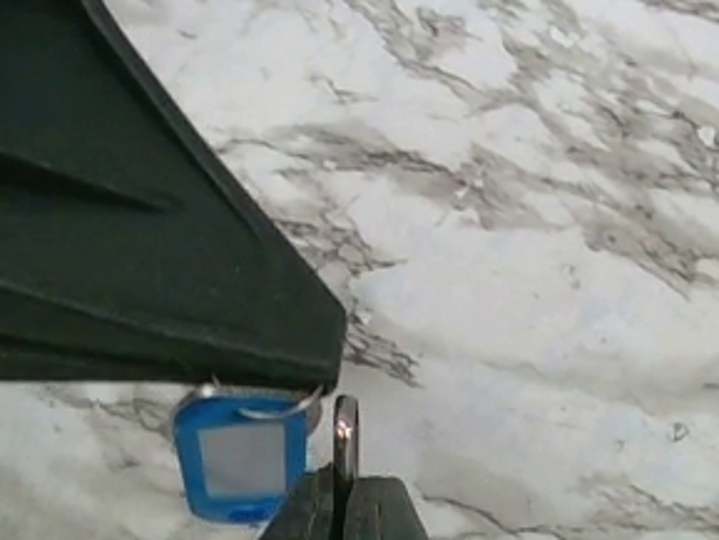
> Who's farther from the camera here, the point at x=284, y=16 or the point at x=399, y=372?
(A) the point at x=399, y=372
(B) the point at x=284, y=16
(B) the point at x=284, y=16
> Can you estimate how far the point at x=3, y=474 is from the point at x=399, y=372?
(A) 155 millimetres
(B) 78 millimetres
(A) 155 millimetres
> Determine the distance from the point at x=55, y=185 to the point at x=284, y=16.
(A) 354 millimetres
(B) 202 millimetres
(A) 354 millimetres
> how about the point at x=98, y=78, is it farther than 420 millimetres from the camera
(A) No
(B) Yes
(A) No
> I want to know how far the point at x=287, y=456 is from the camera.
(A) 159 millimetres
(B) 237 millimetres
(A) 159 millimetres
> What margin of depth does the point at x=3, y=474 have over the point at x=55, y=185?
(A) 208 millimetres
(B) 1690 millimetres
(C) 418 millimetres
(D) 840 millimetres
(A) 208 millimetres
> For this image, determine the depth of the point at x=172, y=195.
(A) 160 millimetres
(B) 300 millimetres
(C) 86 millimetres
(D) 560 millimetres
(A) 160 millimetres
